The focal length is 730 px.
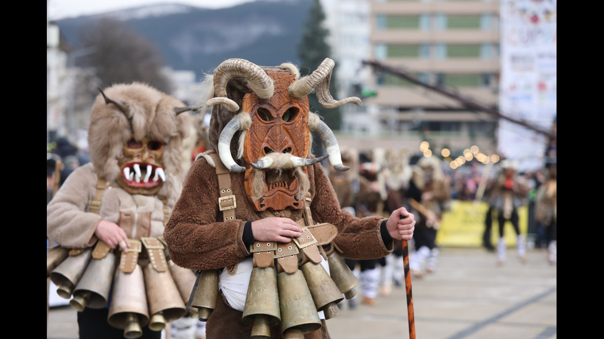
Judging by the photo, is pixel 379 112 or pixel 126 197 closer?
pixel 126 197

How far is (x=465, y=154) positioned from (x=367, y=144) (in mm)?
25992

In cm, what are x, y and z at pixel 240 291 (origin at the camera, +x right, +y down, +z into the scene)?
(-30, 59, 354)

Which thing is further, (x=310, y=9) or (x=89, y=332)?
(x=310, y=9)

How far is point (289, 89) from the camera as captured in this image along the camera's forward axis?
3578 mm

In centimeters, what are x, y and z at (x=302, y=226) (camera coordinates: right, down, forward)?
(0, 29, 364)

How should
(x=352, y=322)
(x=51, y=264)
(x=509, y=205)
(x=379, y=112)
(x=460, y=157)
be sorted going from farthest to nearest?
(x=379, y=112), (x=460, y=157), (x=509, y=205), (x=352, y=322), (x=51, y=264)

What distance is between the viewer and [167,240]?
3594 millimetres

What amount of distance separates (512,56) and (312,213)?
15.5m

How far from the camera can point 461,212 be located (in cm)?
1816

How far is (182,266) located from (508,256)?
44.2ft

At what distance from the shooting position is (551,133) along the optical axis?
15359mm

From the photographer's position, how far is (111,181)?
490 centimetres

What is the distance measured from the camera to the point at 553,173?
15.3 m

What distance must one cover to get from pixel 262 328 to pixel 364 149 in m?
54.4

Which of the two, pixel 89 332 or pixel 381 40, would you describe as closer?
pixel 89 332

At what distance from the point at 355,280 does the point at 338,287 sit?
0.11 m

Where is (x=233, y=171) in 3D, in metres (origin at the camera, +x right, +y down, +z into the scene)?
(-0.33, 0.01, 3.57)

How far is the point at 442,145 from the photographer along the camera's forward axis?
33.8 meters

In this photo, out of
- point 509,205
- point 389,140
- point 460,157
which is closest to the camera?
point 509,205

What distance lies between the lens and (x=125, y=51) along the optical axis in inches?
1970

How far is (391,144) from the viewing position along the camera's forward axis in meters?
58.2

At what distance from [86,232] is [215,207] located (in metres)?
1.43
